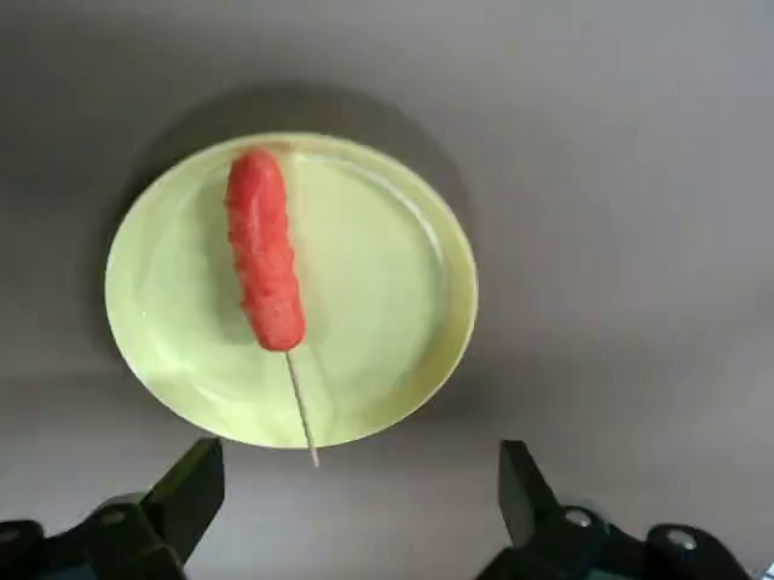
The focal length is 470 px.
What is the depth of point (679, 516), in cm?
41.3
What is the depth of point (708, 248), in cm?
27.8
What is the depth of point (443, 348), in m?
0.272
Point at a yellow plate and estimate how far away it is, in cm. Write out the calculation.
Position in the image: (374, 290)
Opposite edges: (104, 291), (477, 291)
Apparent size = 477 - 104 = 373 px
True size ≈ 18.7 cm
Depth = focal length · true size / apparent size = 470 · 18.7 / 373 = 23.6 cm
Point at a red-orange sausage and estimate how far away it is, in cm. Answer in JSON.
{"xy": [265, 249], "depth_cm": 21.1}
